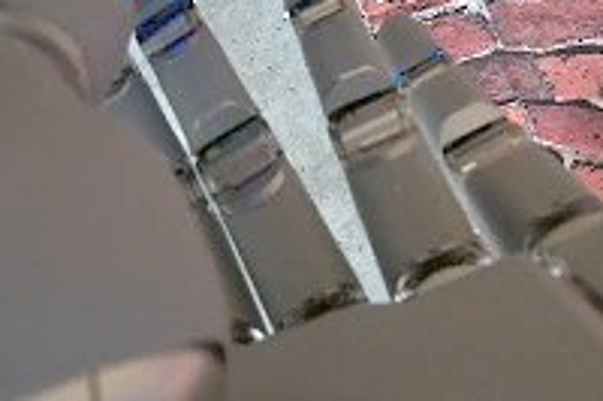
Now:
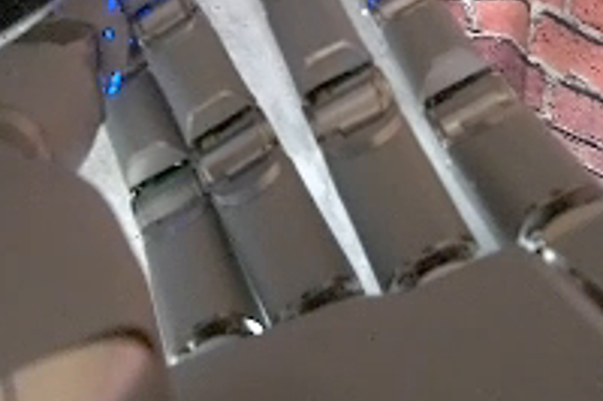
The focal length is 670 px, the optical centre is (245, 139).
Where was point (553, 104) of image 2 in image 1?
hidden
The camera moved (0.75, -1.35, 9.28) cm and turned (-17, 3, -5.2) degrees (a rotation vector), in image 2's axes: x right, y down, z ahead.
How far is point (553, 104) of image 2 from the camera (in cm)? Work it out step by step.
In image 1: hidden, so can't triangulate
Estimated depth ≈ 82.9 cm
